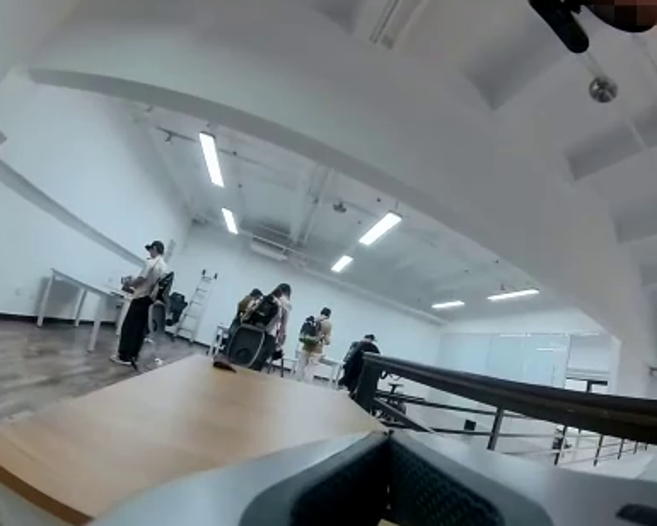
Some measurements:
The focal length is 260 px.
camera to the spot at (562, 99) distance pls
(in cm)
186.4

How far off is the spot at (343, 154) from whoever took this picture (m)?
1.819

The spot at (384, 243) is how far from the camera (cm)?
587.2

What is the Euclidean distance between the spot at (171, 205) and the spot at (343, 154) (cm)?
534.2

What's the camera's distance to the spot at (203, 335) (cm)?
632.8

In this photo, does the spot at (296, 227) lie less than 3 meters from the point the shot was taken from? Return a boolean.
false

